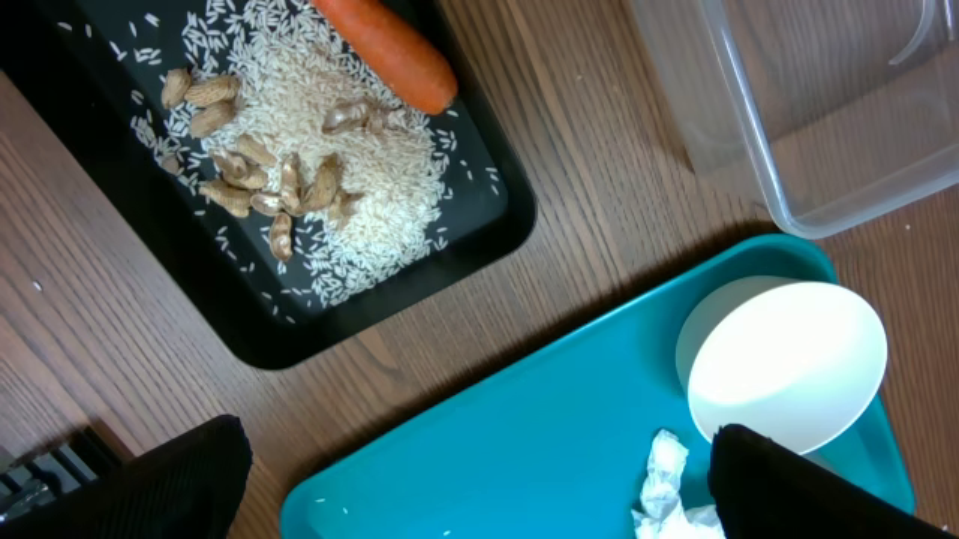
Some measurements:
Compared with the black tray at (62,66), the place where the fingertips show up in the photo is lower.
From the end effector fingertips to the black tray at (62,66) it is 29.1 cm.
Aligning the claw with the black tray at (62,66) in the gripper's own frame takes 21.1 cm left and 5.8 cm up.
